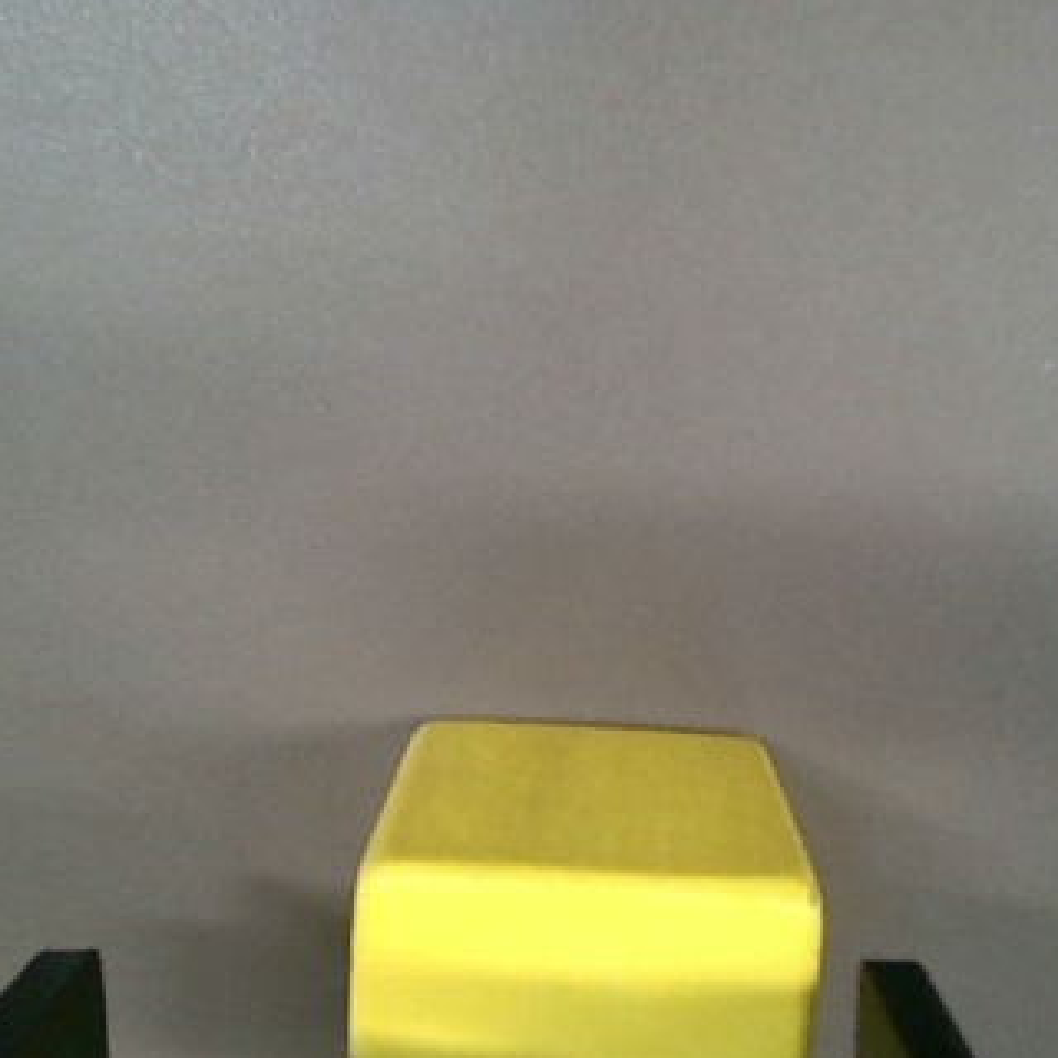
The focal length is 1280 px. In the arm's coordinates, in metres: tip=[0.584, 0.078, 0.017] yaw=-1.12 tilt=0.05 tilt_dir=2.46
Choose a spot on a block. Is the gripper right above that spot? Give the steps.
Block: at (576, 1056)
Going straight down, the gripper lands at: (492, 993)
Offset right in the image: about 0.012 m
Offset up in the image: about 0.007 m (as if seen from straight overhead; perspective puts the point's pixel below the landing spot)
Image right, in the arm's axes = (cos(yaw), sin(yaw)) = (cos(-1.12), sin(-1.12)) = (0.436, -0.900)
Image up, in the arm's axes = (-sin(yaw), cos(yaw)) = (0.900, 0.436)
Move = offset right * image right + offset up * image up = 0.012 * (0.436, -0.900) + 0.007 * (0.900, 0.436) = (0.012, -0.008) m
Goal = tip + move = (0.584, 0.078) + (0.012, -0.008) = (0.596, 0.070) m
Length of the move = sqrt(0.012^2 + (-0.008)^2) = 0.014 m
Lined up (within 0.02 m)? 0.014 < 0.02, so yes
